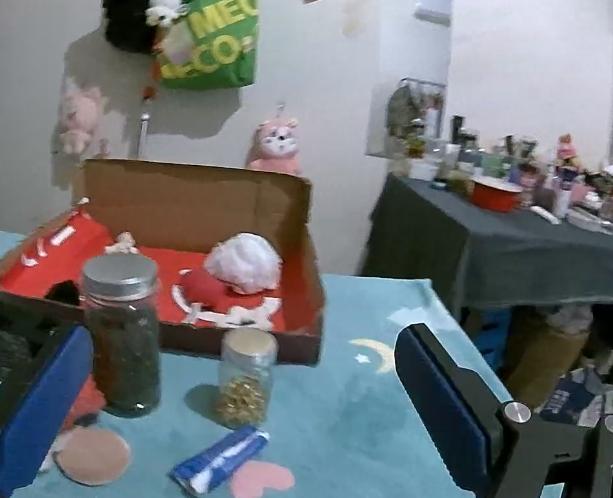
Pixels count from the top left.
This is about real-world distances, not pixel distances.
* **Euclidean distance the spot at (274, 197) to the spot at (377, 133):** 37 inches
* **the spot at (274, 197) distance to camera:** 23 inches
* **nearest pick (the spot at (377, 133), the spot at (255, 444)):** the spot at (255, 444)
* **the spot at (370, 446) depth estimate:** 12 inches
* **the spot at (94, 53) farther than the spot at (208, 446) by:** 36 inches
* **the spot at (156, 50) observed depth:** 42 inches
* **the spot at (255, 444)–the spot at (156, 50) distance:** 47 inches
